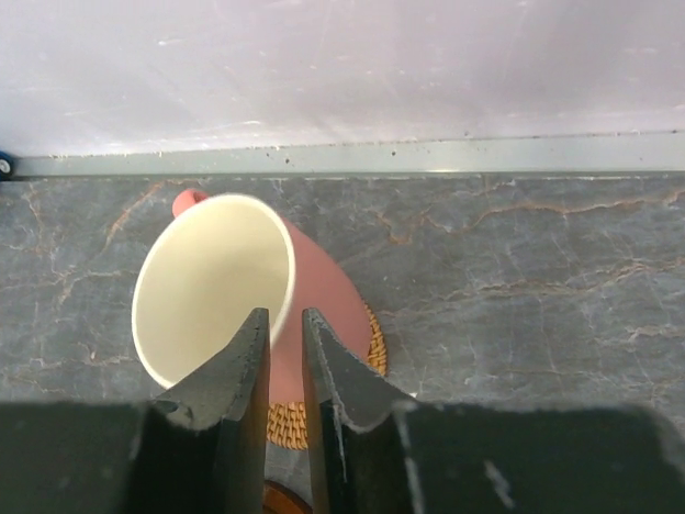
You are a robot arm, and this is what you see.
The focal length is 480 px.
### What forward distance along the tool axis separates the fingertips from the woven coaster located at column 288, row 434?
1.2 cm

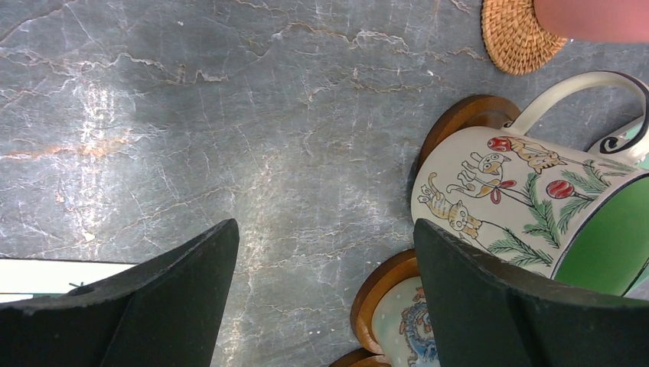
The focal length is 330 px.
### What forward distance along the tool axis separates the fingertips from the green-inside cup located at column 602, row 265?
1.2 cm

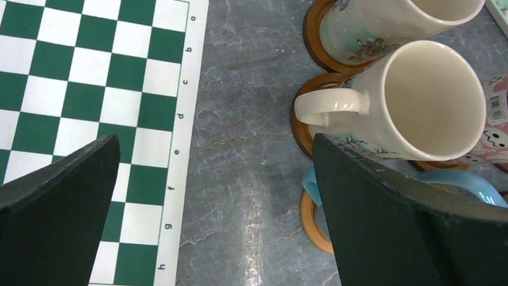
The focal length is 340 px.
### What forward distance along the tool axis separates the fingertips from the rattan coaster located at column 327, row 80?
18.3 cm

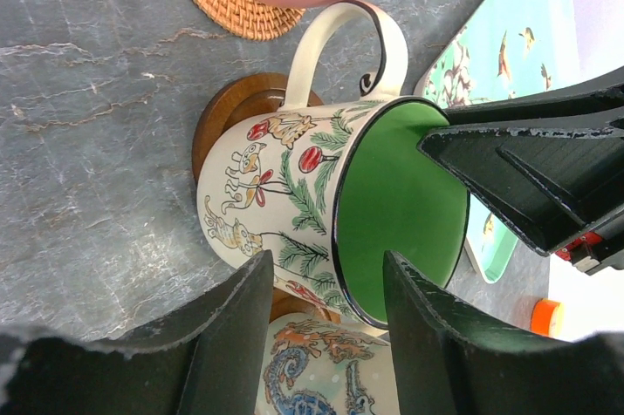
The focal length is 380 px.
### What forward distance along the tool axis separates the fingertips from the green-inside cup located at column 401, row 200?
3.3 cm

